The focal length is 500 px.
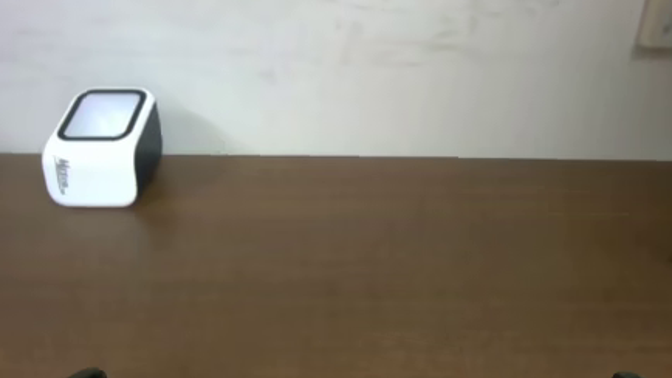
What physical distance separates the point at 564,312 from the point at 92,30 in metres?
0.56

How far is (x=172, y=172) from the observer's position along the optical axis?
589mm

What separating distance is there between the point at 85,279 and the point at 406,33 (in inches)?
15.78

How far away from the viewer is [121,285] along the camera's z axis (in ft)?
1.31

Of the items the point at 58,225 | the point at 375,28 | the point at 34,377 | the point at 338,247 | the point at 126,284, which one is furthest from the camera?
the point at 375,28

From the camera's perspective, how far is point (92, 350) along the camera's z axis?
1.109ft

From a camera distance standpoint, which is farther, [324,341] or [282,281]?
[282,281]

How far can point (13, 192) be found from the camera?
54.6 cm

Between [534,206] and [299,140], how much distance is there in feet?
0.94

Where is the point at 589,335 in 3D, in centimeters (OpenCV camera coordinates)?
(17.9, 10.4, 34.3)

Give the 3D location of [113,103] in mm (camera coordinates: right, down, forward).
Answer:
(-239, -92, 554)

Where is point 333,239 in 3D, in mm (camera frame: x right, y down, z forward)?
(-2, 46, 459)

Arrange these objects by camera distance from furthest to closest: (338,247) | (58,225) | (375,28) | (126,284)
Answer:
1. (375,28)
2. (58,225)
3. (338,247)
4. (126,284)

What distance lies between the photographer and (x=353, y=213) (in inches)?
19.84

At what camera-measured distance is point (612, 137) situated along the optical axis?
23.77 inches

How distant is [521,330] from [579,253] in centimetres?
12.9

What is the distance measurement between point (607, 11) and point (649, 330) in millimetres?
356

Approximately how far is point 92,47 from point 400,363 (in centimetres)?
49.6

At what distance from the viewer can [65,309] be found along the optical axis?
1.234 ft

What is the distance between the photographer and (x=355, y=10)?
0.55m

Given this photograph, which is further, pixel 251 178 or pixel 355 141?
pixel 355 141

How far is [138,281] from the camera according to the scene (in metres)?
0.41
